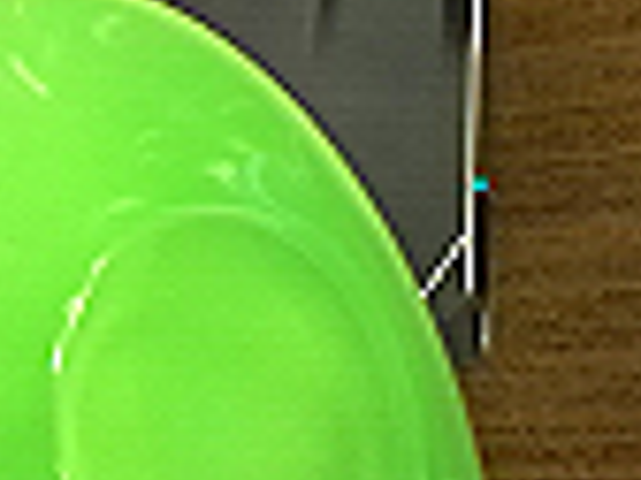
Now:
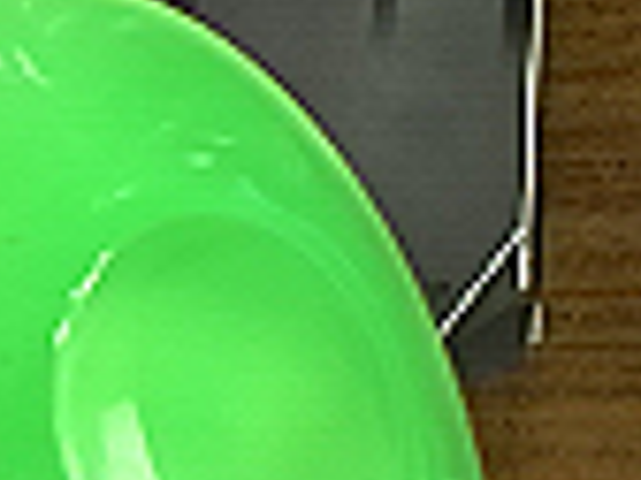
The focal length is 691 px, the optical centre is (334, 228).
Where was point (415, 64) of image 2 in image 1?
[358, 78]
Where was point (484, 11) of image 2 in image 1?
[422, 24]
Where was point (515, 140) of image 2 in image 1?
[454, 149]
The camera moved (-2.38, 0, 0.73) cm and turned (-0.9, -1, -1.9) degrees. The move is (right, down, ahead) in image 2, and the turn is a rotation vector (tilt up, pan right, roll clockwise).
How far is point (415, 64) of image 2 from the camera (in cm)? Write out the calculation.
Same point in image 1: (358, 78)
Lens distortion: small
Corrected for the turn = (358, 78) rotated by (0.9, 1, 1.9) degrees = (375, 68)
Disparity in x = 375 - 415 = -40 px
Pixels from centre = 375 - 334 = 41 px
Depth = (focal length · move right - pixels from centre · move ahead) / disparity = (691 · (-2.38) - 41 · 0.73) / (-40) = (-1644.58 - 29.93) / (-40) = -1674.51 / (-40) = 41.9 cm
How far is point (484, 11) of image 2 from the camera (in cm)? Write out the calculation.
Same point in image 1: (422, 24)
Lens distortion: small
Corrected for the turn = (422, 24) rotated by (0.9, 1, 1.9) degrees = (442, 15)
Disparity in x = 442 - 484 = -42 px
Pixels from centre = 442 - 334 = 108 px
Depth = (focal length · move right - pixels from centre · move ahead) / disparity = (691 · (-2.38) - 108 · 0.73) / (-42) = (-1644.58 - 78.84) / (-42) = -1723.42 / (-42) = 41.0 cm
